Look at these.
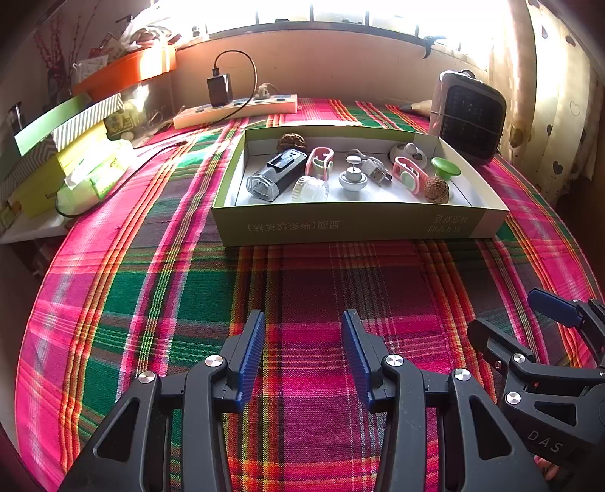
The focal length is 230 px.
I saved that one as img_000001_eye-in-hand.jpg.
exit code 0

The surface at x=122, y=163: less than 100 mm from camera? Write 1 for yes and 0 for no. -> 0
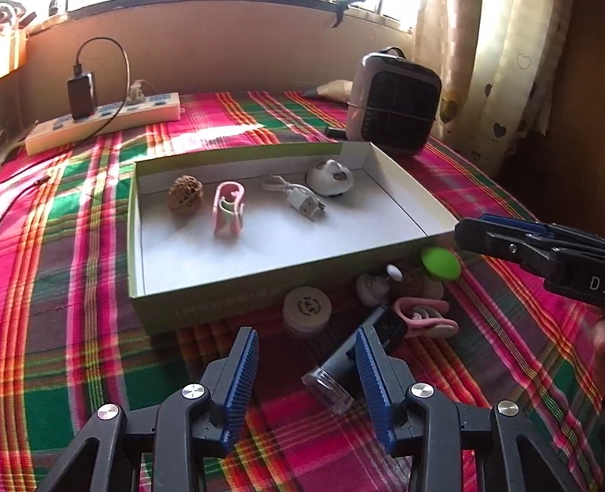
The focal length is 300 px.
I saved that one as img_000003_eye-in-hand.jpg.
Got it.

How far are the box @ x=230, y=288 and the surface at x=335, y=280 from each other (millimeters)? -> 67 mm
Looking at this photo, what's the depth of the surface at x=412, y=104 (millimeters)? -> 321 mm
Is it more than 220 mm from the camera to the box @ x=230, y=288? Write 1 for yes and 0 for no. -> 0
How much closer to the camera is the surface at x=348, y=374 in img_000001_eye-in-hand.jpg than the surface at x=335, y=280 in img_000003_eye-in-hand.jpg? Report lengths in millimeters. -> 73 mm
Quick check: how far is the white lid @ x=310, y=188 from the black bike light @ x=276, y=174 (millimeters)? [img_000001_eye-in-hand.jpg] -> 41 mm
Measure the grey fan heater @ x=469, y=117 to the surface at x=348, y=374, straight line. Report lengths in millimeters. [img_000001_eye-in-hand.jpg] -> 345 mm
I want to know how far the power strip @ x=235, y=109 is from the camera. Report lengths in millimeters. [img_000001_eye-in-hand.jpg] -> 363 mm
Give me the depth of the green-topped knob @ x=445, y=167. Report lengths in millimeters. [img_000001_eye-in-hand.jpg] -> 186 mm
